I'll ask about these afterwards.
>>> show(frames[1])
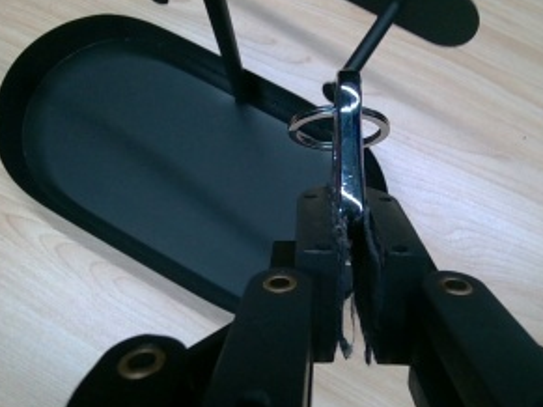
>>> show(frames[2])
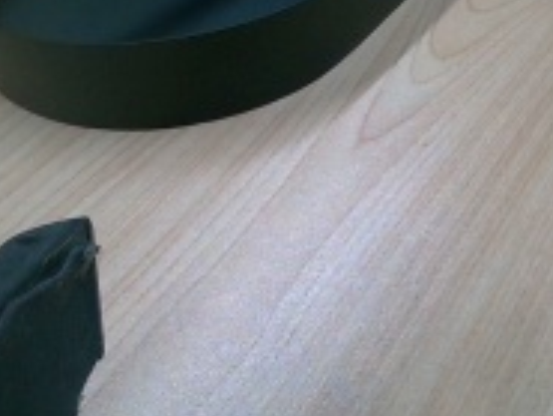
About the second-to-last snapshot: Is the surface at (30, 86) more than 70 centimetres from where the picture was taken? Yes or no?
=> No.
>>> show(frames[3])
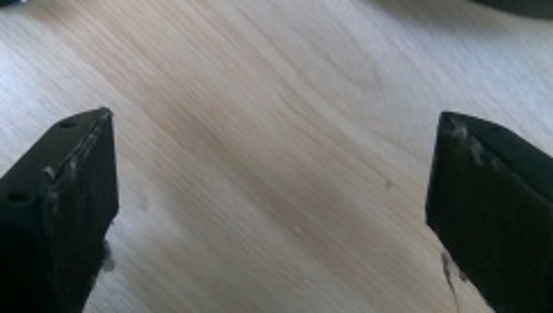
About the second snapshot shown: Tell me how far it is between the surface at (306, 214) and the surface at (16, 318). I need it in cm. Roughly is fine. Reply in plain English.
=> Approximately 10 centimetres.
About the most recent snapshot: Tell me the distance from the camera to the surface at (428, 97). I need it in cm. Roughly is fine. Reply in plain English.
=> Somewhere near 13 centimetres.
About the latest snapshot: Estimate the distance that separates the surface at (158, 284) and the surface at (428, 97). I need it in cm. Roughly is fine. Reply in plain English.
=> About 8 centimetres apart.
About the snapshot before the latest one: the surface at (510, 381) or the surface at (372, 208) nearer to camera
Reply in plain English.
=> The surface at (510, 381), by the look of it.
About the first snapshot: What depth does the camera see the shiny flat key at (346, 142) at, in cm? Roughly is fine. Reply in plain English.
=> The depth is 8 centimetres.
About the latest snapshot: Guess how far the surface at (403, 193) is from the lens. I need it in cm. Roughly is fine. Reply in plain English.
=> The depth is 13 centimetres.
